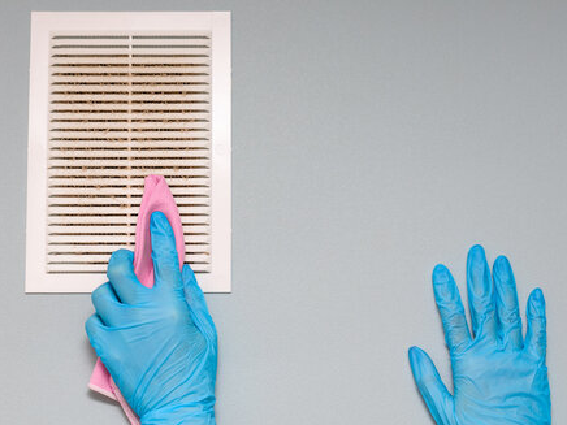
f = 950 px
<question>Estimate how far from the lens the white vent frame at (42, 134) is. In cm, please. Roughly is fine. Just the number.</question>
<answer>80</answer>
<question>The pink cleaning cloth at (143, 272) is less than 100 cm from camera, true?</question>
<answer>yes</answer>
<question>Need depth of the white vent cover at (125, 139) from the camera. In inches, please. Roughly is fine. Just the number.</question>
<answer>32</answer>
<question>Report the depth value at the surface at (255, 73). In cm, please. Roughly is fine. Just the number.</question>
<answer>81</answer>
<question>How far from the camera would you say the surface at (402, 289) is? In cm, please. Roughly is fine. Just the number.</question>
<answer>79</answer>
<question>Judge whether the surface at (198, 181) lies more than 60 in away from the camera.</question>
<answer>no</answer>
